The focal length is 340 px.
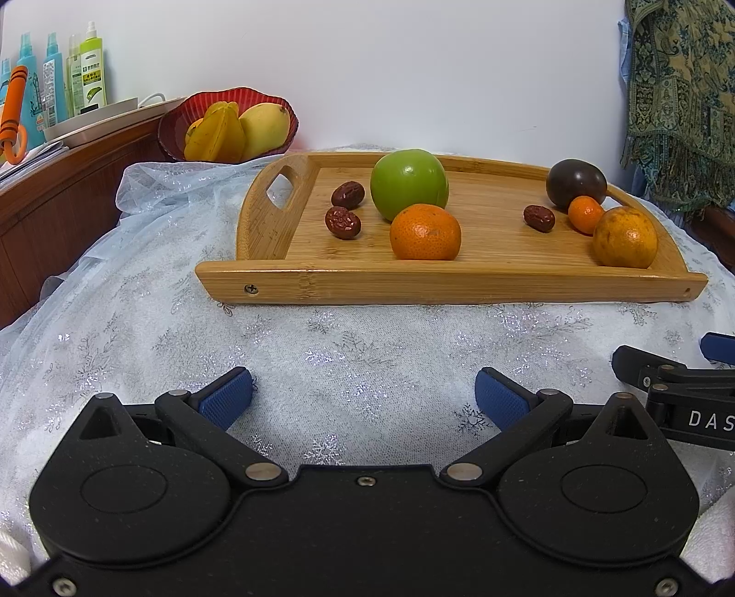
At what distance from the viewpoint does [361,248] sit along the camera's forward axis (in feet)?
0.749

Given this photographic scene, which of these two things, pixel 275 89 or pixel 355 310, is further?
pixel 275 89

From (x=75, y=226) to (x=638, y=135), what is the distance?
960 millimetres

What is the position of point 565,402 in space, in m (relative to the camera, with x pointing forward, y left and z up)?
(0.083, -0.058, -0.033)

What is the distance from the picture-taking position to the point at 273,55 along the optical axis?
508mm

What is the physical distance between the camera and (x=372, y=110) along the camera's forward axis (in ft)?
1.909

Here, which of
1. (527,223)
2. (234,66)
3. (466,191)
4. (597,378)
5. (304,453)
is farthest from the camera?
(234,66)

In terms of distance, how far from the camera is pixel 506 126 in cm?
59.0

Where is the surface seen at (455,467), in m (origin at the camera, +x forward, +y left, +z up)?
(0.060, -0.018, -0.036)

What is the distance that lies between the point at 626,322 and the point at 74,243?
1.694ft

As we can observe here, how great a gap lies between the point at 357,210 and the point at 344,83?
413 mm

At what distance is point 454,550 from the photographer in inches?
1.58

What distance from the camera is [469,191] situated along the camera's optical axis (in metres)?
0.330

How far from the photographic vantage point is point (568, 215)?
0.272 meters

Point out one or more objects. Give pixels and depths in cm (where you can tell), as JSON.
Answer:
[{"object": "dark purple fruit", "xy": [575, 183], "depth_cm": 26.6}, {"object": "red bowl", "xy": [179, 125], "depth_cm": 43.2}, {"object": "green apple", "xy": [409, 183], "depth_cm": 22.9}, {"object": "wooden tray", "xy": [458, 285], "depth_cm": 18.0}, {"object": "small mandarin", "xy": [585, 213], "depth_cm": 25.1}, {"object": "wooden ledge", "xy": [59, 193]}]

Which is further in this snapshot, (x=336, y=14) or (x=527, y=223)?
(x=336, y=14)

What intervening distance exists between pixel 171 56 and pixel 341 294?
0.663m

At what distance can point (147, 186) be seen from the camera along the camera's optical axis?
324 millimetres
